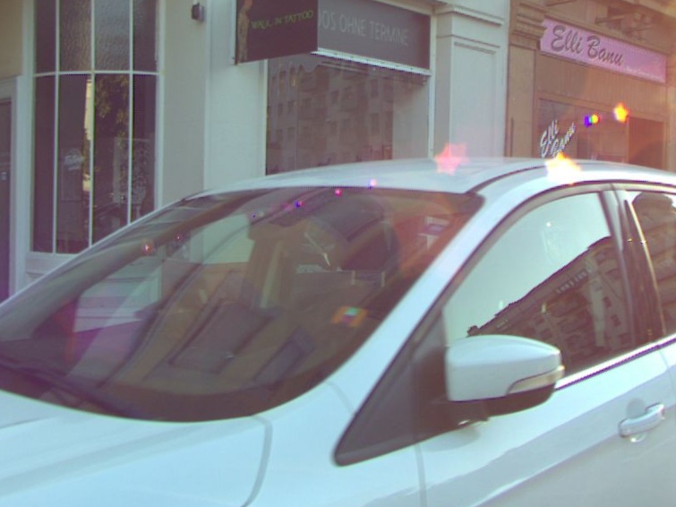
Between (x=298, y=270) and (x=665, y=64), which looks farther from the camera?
(x=665, y=64)

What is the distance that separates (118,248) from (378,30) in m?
7.45

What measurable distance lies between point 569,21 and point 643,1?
1.88m

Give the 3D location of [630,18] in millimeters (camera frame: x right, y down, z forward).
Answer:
(4188, -3315, 13595)

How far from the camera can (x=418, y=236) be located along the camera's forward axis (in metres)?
2.09

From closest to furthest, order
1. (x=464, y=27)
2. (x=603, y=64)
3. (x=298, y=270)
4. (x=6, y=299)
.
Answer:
(x=6, y=299), (x=298, y=270), (x=464, y=27), (x=603, y=64)

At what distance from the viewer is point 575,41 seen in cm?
1229

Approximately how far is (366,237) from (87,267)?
1.03 meters

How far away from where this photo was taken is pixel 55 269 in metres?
2.83

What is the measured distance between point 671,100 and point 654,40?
1042 millimetres

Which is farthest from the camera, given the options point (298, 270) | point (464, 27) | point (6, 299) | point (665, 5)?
point (665, 5)

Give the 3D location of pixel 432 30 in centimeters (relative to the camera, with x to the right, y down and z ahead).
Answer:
(105, -246, 1035)

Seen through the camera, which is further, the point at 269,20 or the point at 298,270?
the point at 269,20

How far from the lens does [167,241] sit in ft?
9.66

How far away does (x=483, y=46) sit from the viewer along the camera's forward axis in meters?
10.8

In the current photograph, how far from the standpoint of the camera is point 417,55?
10256mm

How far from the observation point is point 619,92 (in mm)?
13240

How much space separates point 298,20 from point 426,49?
11.1 feet

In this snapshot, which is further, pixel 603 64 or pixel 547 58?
pixel 603 64

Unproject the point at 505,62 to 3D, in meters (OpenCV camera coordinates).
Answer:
(1.98, -2.24, 11.15)

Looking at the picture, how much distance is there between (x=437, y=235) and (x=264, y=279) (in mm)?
1537

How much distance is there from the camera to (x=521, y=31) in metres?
11.3

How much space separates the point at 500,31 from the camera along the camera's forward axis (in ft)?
36.2
